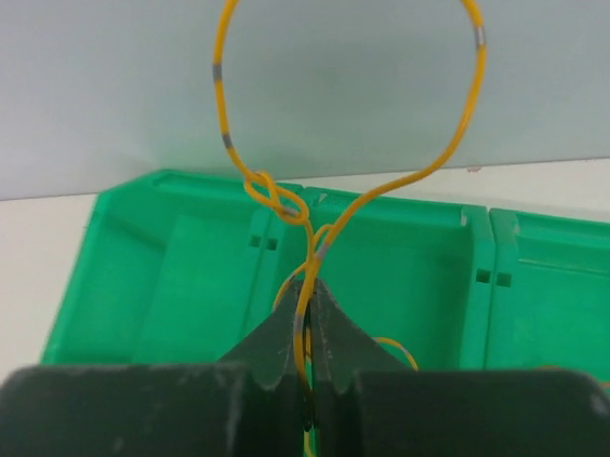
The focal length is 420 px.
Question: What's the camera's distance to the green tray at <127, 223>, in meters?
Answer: 0.289 m

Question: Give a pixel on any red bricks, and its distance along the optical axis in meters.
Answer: Not in the image

